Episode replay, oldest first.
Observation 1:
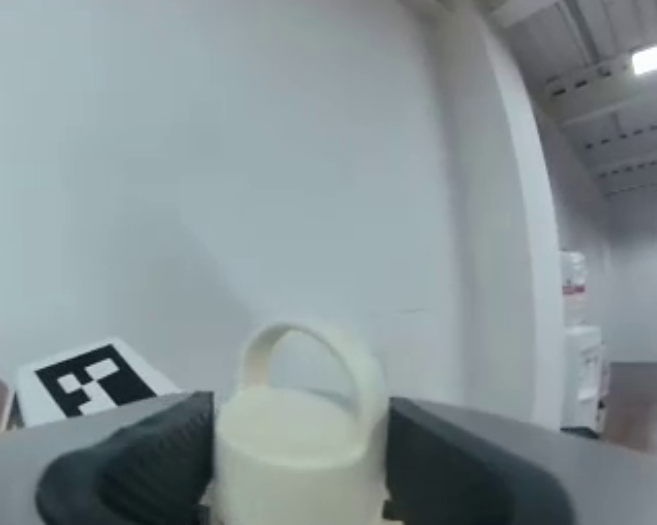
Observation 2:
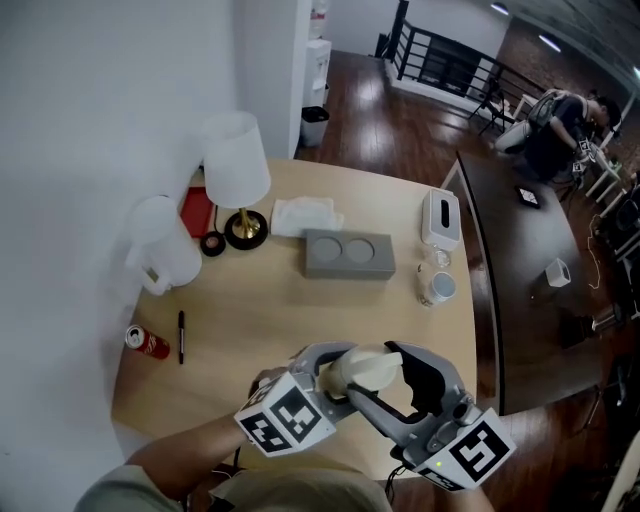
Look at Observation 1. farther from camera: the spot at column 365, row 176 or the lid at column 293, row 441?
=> the spot at column 365, row 176
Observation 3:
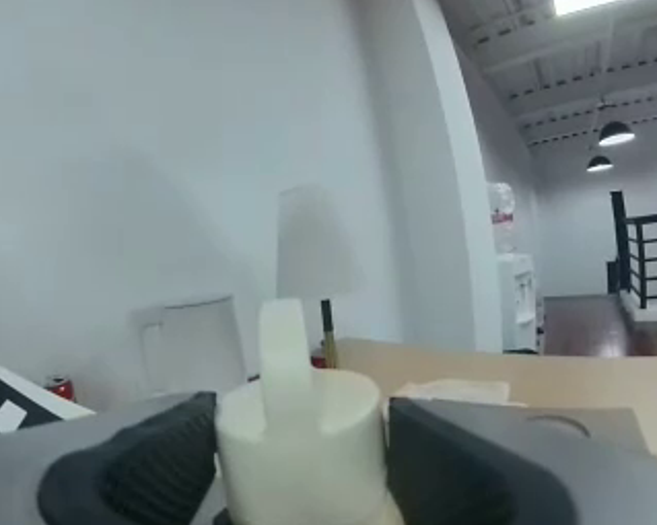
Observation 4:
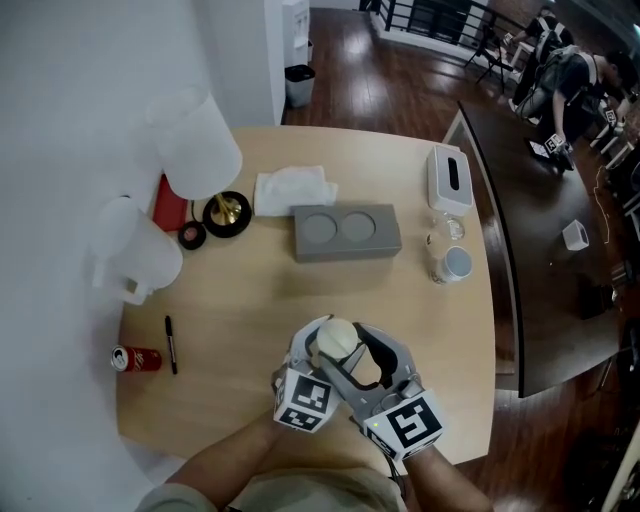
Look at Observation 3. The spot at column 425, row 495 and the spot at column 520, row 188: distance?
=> 422.6 centimetres
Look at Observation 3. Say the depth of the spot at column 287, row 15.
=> 83.5 centimetres
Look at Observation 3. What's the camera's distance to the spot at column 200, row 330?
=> 44.4 centimetres
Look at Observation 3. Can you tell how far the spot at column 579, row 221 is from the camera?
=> 380.1 centimetres
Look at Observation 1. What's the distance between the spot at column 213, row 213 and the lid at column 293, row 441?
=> 59.8 centimetres
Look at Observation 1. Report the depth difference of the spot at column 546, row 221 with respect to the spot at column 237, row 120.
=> 60.8 centimetres
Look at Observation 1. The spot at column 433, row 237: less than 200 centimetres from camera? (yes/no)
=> yes
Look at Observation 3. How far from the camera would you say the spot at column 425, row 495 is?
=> 7.2 centimetres
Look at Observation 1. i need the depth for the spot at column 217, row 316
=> 59.7 centimetres
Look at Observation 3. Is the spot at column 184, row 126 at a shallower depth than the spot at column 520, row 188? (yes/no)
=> yes
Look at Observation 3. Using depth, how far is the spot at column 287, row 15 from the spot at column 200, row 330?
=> 98.8 centimetres
